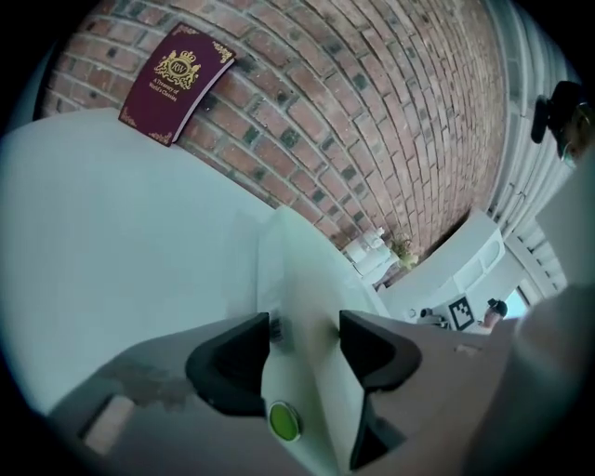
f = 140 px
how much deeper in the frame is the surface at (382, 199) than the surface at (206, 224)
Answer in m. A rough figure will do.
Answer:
0.30 meters
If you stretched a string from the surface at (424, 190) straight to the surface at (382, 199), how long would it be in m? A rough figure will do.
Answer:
0.26 meters
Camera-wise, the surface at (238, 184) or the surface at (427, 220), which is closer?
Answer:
the surface at (238, 184)
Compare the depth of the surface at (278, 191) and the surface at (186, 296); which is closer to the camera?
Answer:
the surface at (186, 296)
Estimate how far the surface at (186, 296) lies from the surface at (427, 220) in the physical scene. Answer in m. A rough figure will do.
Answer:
1.04 meters
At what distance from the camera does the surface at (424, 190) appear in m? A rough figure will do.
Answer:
0.50 meters
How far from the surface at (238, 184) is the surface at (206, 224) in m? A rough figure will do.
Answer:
0.19 meters
